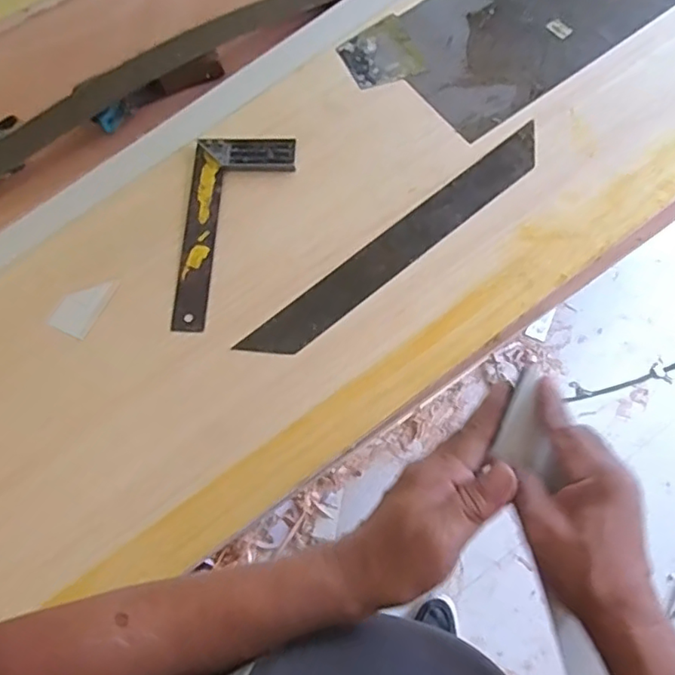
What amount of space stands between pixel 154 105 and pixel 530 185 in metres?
0.50

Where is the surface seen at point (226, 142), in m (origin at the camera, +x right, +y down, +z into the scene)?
(-0.139, -0.246, 0.749)

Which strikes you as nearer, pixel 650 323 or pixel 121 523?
pixel 121 523

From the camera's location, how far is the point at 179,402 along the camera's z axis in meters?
0.64

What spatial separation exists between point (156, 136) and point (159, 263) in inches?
7.03

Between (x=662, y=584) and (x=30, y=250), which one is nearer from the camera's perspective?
(x=30, y=250)

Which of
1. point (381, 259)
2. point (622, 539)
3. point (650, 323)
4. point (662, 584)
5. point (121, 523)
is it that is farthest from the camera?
point (650, 323)

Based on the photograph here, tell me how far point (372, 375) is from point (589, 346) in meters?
0.99

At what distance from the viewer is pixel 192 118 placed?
0.76 meters

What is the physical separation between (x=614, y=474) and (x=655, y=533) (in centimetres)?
114.0

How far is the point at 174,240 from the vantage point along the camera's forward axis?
706 millimetres

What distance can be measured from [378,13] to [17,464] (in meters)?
0.72

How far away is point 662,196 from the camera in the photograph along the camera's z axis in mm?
684

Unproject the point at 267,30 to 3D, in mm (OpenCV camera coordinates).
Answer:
(-94, -416, 805)

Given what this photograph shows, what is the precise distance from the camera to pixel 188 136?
75.0 centimetres

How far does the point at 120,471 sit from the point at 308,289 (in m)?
0.28

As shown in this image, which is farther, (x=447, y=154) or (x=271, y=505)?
(x=447, y=154)

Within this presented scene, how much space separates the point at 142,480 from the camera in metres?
0.61

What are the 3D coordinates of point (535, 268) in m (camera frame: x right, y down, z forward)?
(0.228, -0.080, 0.665)

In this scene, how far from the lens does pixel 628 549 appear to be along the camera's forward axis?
0.33m

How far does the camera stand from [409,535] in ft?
1.07

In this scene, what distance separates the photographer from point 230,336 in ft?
2.18

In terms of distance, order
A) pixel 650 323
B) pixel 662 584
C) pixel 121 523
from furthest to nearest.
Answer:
1. pixel 650 323
2. pixel 662 584
3. pixel 121 523
